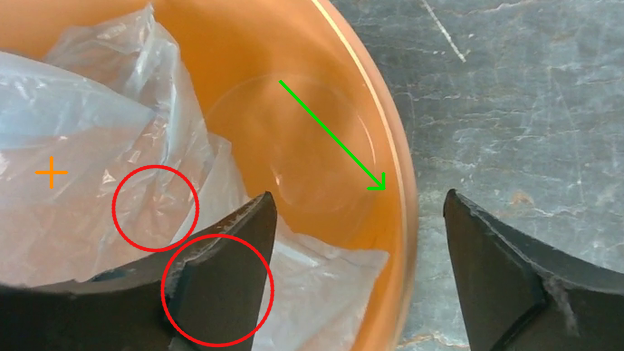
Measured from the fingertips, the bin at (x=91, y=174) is 14.2 cm away.
